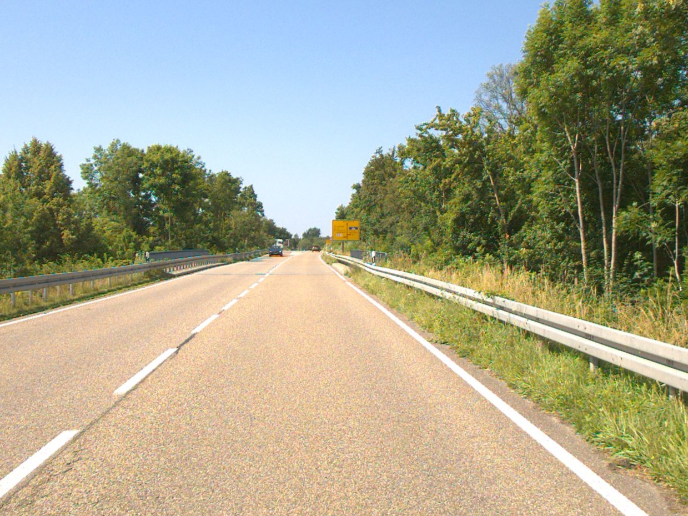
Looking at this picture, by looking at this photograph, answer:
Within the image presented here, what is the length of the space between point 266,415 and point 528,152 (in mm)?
21834

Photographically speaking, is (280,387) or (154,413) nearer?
(154,413)

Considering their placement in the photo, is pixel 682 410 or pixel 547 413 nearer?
pixel 682 410

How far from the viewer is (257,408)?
8.31 m

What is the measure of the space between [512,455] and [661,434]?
1.06 meters

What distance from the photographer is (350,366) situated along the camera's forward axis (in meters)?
11.2

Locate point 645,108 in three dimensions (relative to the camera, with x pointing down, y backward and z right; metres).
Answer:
(-4.22, -26.62, 8.90)

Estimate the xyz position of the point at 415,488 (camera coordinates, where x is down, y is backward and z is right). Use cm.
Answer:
(141, -578, 46)

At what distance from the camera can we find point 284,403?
866 cm

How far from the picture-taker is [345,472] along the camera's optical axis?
618 cm

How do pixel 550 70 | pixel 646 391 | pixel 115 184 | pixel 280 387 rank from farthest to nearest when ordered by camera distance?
pixel 115 184
pixel 550 70
pixel 280 387
pixel 646 391

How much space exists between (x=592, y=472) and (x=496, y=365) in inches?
189

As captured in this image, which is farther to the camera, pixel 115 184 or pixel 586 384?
pixel 115 184

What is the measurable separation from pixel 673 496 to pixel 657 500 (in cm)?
10

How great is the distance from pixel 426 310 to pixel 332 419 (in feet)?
30.0

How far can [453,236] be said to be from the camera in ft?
132

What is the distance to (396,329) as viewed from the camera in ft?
52.4

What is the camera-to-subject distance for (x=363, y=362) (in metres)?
11.6

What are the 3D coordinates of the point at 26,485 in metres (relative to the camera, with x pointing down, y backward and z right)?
(1.38, -5.69, -2.02)

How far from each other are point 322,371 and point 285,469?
4615mm

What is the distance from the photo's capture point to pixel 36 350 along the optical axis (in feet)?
42.3

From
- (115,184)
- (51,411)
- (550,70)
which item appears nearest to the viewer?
(51,411)

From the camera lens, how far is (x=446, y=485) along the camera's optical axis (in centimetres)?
582
